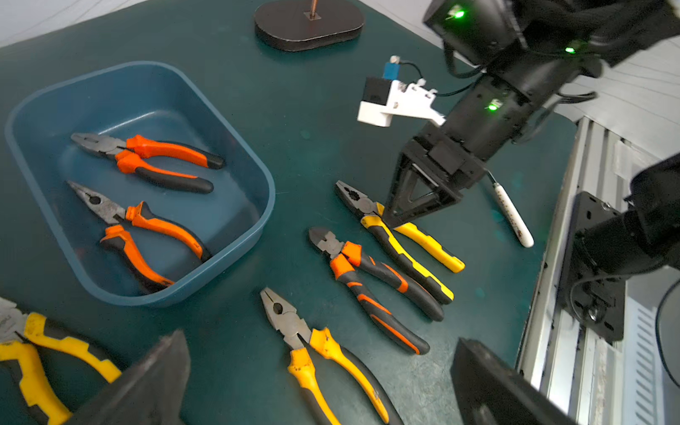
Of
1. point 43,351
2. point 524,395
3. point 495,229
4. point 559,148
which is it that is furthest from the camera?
point 559,148

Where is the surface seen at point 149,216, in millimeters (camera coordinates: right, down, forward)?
(-192, 3, 271)

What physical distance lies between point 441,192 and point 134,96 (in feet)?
1.163

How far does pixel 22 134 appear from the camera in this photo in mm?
243

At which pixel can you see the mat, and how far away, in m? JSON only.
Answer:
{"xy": [185, 31], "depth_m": 0.431}

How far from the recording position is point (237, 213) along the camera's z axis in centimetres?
30.8

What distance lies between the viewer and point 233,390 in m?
0.240

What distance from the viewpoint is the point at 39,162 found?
24.7 cm

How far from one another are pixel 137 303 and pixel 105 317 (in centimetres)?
8.0

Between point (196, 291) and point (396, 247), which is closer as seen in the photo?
point (196, 291)

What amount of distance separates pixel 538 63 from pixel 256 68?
370mm

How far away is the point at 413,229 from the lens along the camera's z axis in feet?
1.124

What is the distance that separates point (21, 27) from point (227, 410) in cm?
53.2

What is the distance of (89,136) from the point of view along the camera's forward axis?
29.3 cm

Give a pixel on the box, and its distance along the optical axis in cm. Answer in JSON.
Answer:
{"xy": [206, 214], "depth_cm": 29.9}

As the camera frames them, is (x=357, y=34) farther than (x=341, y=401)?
Yes

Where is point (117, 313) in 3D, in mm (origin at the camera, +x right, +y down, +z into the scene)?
(-198, 83, 242)

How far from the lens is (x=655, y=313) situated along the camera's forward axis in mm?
380

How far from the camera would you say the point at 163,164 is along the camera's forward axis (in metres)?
0.314
